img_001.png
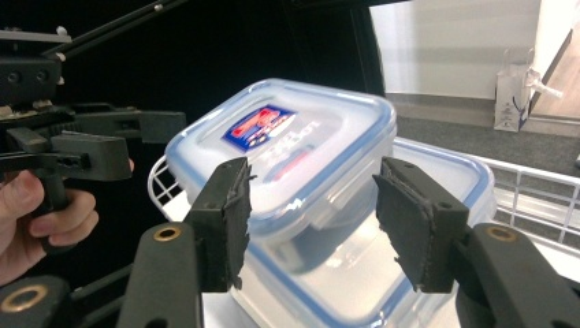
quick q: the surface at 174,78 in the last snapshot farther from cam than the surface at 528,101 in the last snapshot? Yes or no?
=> no
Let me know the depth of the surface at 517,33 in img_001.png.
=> 1.26 meters
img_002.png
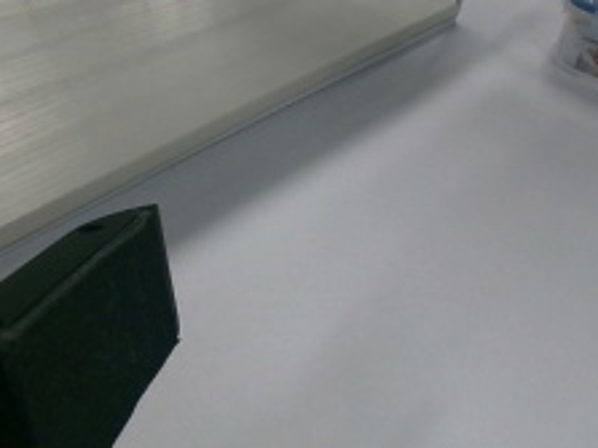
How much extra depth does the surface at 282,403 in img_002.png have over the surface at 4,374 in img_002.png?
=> 0.14 meters
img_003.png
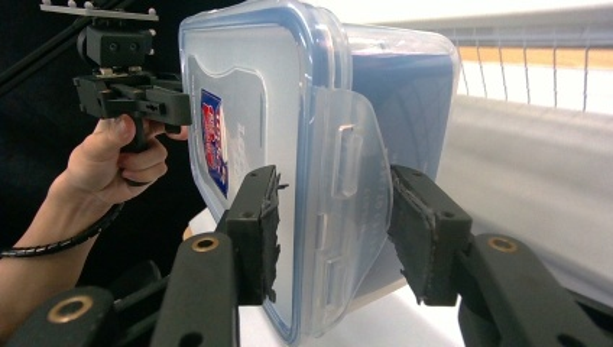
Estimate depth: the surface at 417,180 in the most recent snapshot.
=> 0.09 meters
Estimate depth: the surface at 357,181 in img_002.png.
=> 0.28 meters
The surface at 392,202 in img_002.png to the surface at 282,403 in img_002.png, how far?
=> 0.11 meters
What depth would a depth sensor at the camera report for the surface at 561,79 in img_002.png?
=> 0.36 meters
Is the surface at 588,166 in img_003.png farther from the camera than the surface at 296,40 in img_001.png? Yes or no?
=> no
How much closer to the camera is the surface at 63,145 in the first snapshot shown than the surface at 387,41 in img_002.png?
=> 0.18 meters
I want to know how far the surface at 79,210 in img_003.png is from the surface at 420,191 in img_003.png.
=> 0.36 meters
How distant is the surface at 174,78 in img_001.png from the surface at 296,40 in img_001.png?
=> 0.60 meters
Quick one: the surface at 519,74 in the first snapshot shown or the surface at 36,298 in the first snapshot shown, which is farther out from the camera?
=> the surface at 519,74 in the first snapshot shown
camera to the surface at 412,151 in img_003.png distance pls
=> 0.12 meters
